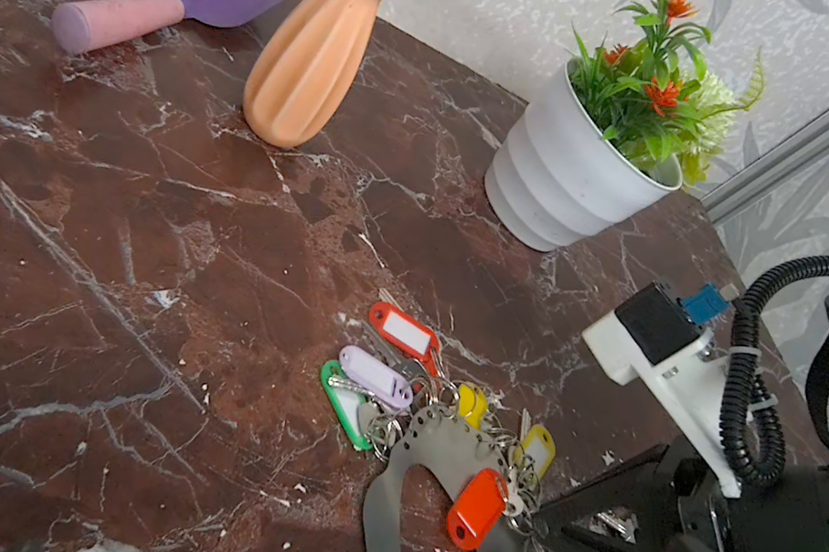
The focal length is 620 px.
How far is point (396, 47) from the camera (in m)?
0.601
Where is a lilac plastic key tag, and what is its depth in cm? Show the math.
Location: (364, 366)
Endpoints: (341, 352), (411, 403)
Apparent span = sqrt((411 - 341)^2 + (403 - 352)^2) = 87 px
Real span ≈ 5.2 cm
Depth = focal length * real span / apparent span = 620 * 5.2 / 87 = 37.1 cm
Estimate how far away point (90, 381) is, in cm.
26.8
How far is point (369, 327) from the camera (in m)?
0.379
